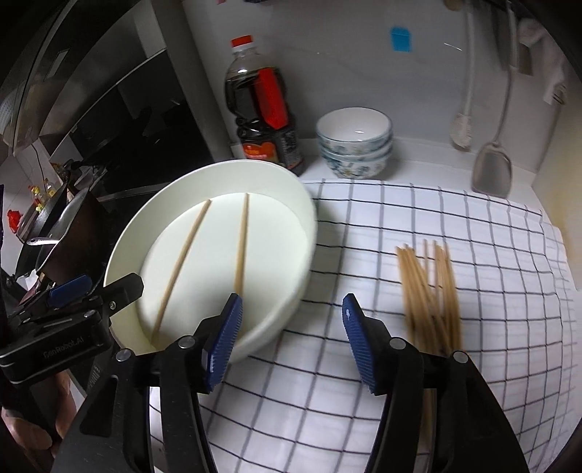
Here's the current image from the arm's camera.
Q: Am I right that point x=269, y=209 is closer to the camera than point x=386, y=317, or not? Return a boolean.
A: False
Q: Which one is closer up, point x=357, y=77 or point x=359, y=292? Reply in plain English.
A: Point x=359, y=292 is in front.
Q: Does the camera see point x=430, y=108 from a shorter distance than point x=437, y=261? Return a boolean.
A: False
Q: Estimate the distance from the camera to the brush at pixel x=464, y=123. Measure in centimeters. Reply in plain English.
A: Estimated at 26.5 cm.
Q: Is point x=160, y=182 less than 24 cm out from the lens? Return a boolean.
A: False
